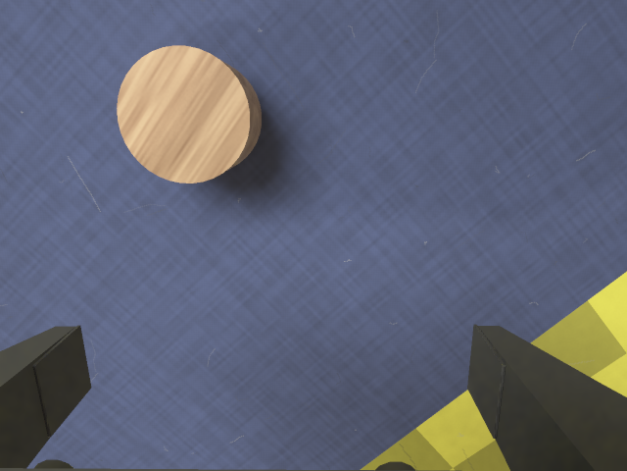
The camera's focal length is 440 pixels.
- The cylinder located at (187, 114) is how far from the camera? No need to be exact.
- 12cm
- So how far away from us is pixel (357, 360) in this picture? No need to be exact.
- 17cm
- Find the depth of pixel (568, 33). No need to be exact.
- 14cm
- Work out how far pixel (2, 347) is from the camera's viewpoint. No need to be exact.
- 17cm
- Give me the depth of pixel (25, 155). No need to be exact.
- 15cm
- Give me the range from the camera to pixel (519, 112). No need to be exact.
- 14cm
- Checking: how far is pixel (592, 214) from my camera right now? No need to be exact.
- 15cm
